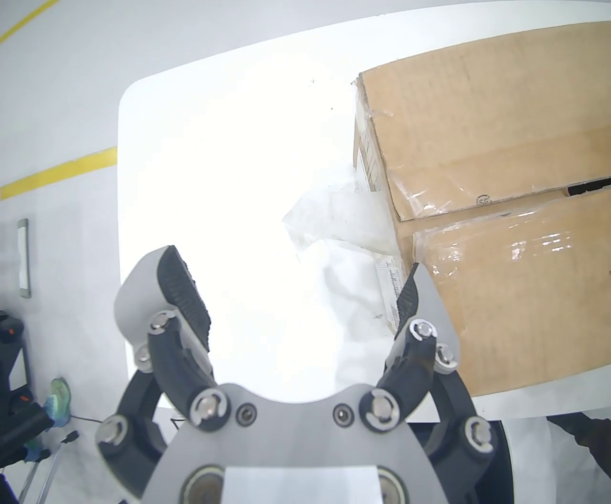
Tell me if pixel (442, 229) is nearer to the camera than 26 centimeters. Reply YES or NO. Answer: YES.
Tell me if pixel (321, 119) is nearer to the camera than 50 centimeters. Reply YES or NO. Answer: YES.
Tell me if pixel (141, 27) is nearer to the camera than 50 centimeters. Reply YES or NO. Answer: NO.
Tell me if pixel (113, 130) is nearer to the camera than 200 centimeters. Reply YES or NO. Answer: YES.
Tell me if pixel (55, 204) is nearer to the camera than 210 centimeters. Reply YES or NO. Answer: YES.
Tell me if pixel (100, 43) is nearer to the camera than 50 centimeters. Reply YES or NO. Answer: NO.
